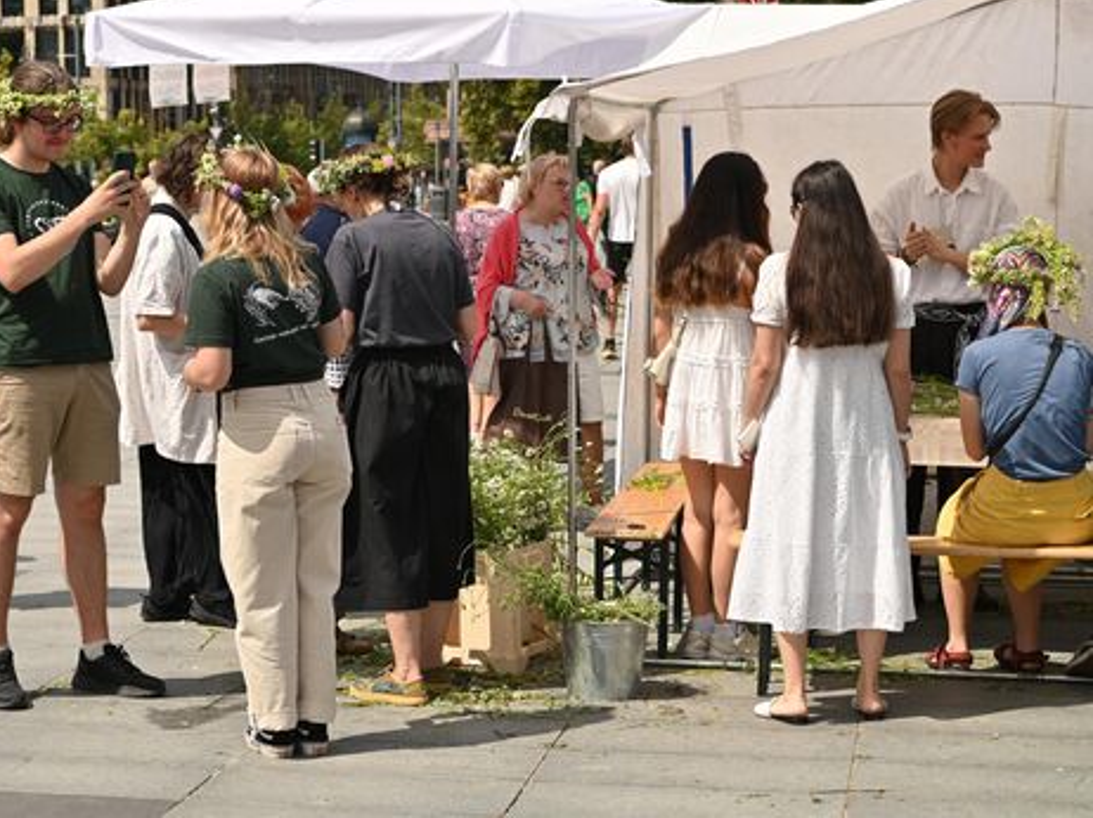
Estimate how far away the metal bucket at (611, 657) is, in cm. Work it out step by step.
Edges: (564, 661), (643, 661)
Real size ≈ 27.0 cm
Size in pixels = 643 - 564 = 79 px
Focal length ≈ 2280 px
Depth = focal length * real size / size in pixels = 2280 * 27.0 / 79 = 779.2 cm
